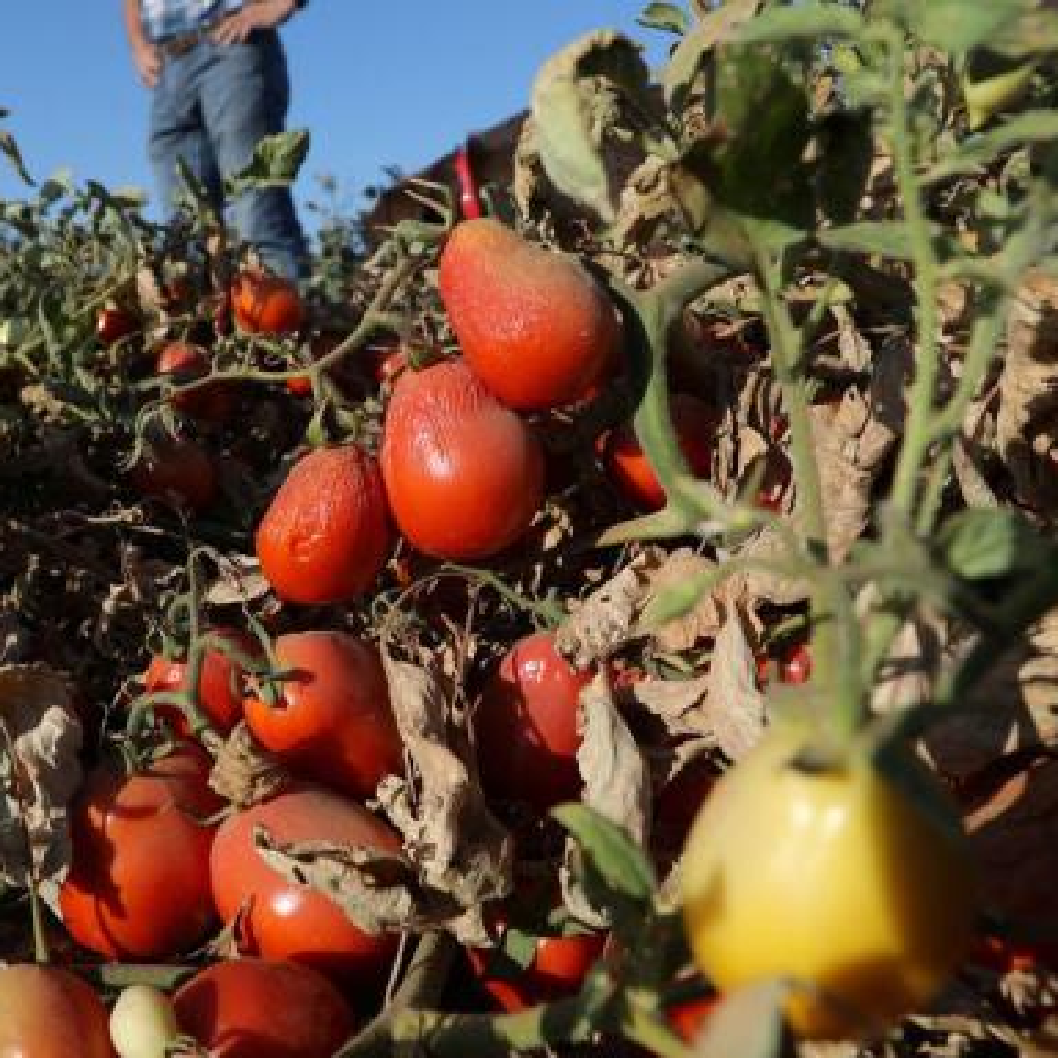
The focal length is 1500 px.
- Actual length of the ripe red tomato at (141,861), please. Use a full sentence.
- From one end to the other, the ripe red tomato at (141,861) is roughly 2.8 in.
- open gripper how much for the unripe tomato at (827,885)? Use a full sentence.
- The true width of the unripe tomato at (827,885) is 2.0 in.
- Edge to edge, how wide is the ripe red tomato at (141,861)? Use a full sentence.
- Width-wise, the ripe red tomato at (141,861) comes in at 1.9 in.
